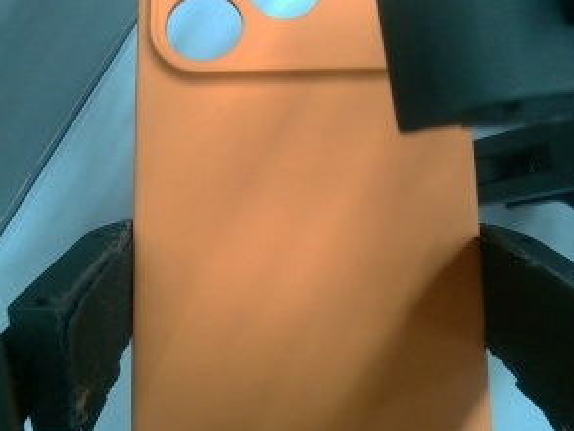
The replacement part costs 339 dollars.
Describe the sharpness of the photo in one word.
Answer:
Soft
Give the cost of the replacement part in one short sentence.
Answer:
The replacement part costs 339 dollars.
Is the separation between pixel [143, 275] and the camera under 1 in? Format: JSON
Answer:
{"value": false}
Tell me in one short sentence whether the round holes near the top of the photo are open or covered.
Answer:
The round holes are open, with the pale blue surface showing through.
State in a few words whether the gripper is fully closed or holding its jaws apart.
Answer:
Open, jaws apart
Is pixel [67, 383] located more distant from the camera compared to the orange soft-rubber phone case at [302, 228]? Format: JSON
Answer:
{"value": false}
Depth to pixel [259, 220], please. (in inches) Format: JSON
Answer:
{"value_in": 3.2}
